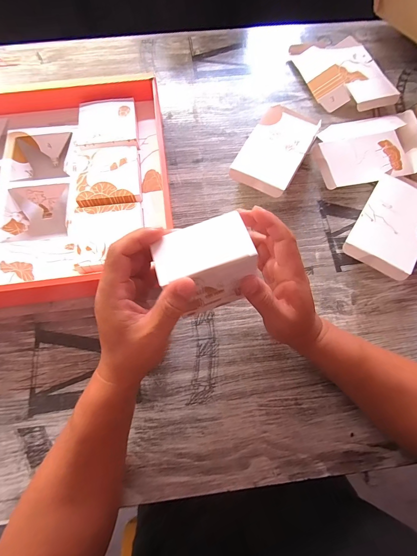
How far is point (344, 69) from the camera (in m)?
0.498
